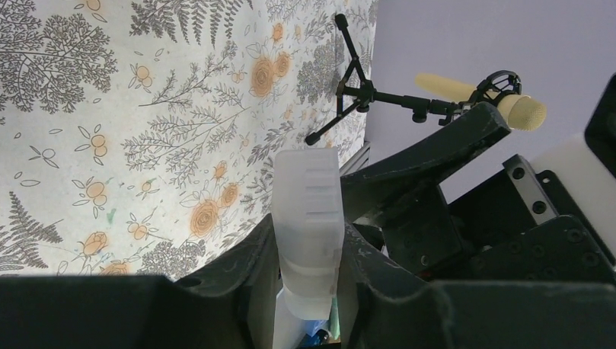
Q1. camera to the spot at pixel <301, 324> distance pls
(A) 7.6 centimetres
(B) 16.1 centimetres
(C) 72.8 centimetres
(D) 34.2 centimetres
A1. C

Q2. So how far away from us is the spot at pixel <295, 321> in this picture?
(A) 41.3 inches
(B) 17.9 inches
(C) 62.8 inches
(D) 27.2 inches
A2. D

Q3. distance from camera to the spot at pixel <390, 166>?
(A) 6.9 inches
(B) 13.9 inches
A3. A

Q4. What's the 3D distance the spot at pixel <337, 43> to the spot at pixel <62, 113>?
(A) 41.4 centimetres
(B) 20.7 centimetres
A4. A

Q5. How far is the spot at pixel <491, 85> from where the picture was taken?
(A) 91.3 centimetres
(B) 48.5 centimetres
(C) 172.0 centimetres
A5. B

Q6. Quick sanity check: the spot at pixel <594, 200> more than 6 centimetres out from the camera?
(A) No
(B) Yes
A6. B

